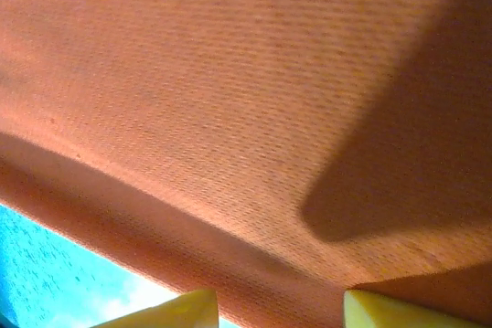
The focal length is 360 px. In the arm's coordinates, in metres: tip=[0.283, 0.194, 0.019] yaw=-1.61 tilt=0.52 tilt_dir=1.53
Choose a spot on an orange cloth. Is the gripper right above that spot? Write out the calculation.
Orange cloth: at (277, 130)
Where the gripper would land: (295, 290)
Gap right in the image ~ -0.005 m
Gap up in the image ~ 0.046 m
Image right, in the arm's axes = (cos(yaw), sin(yaw)) = (cos(-1.61), sin(-1.61)) = (-0.039, -0.999)
Image up, in the arm's axes = (-sin(yaw), cos(yaw)) = (0.999, -0.039)
Move = gap right * image right + gap up * image up = -0.005 * (-0.039, -0.999) + 0.046 * (0.999, -0.039) = (0.046, 0.003) m
Target = tip + move = (0.283, 0.194) + (0.046, 0.003) = (0.329, 0.197) m
Distance to move = sqrt(0.046**2 + 0.003**2) = 0.046 m
Lined up (within 0.02 m)? 0.046 >= 0.02, so no
